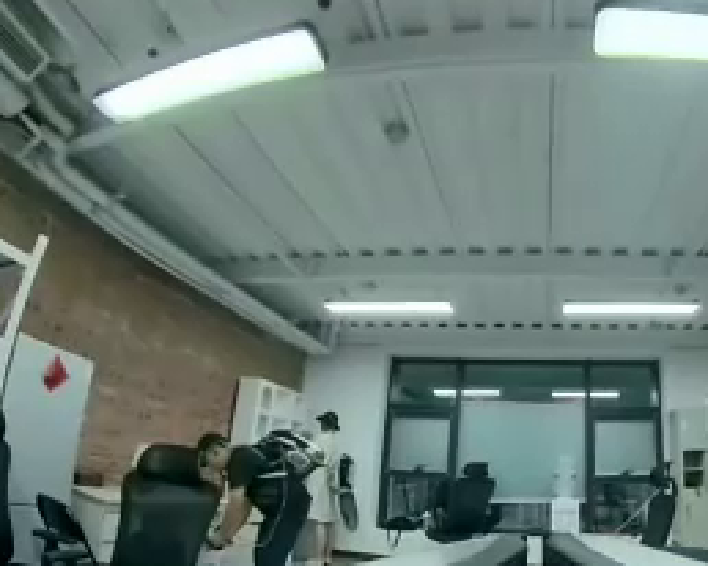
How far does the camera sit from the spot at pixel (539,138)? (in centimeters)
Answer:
217.0
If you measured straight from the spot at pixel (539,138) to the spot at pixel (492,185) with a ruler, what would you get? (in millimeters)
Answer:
539
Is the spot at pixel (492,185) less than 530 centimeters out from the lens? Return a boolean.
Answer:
true
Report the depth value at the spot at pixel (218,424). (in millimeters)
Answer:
4379
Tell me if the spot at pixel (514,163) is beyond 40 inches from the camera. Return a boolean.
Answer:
true
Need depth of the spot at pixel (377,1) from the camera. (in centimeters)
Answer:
173.2
